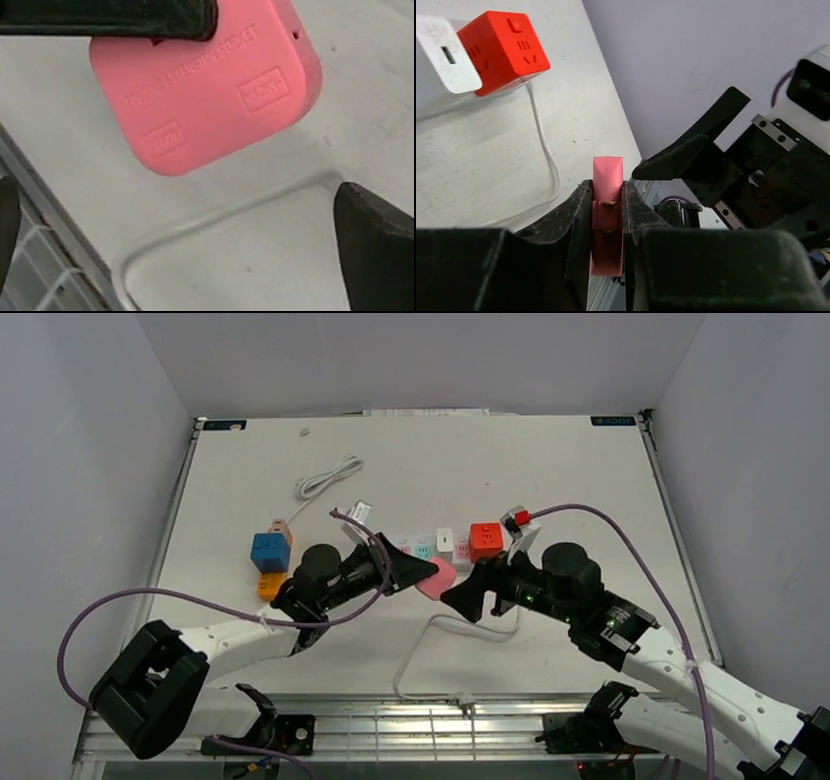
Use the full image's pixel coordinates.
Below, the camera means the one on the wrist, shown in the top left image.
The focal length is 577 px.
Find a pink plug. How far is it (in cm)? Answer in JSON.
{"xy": [207, 65], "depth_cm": 16.9}
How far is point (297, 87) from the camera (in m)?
0.16
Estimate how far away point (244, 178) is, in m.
0.35
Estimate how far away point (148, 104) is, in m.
0.18
